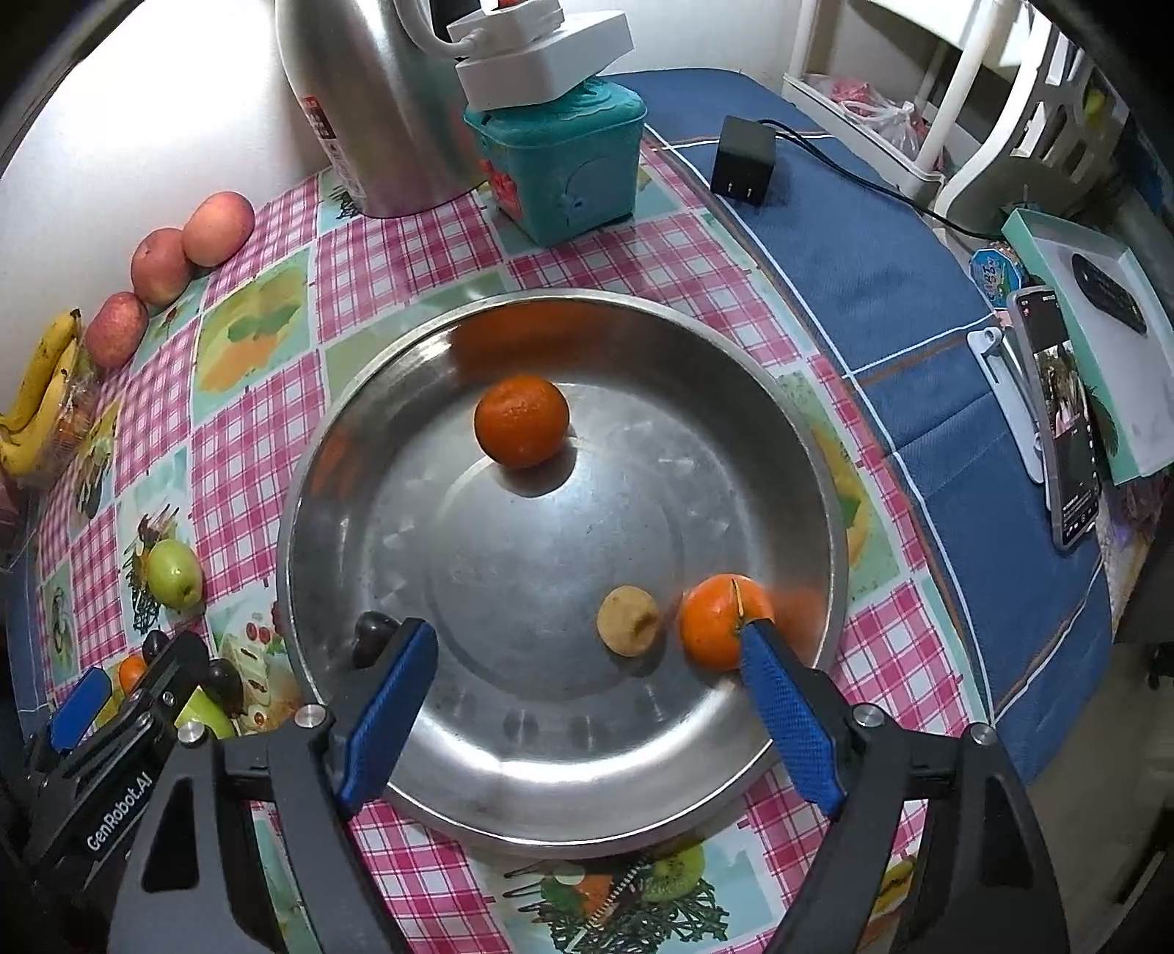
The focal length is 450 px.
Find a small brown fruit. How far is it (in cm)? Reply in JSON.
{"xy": [628, 621], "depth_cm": 16.2}
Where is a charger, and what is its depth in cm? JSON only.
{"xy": [745, 166], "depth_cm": 21.2}
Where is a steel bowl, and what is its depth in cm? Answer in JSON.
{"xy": [514, 800], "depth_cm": 15.4}
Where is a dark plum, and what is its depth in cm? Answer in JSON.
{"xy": [373, 635], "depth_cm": 16.7}
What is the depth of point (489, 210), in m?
0.25
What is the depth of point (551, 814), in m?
0.15
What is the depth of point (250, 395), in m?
0.23
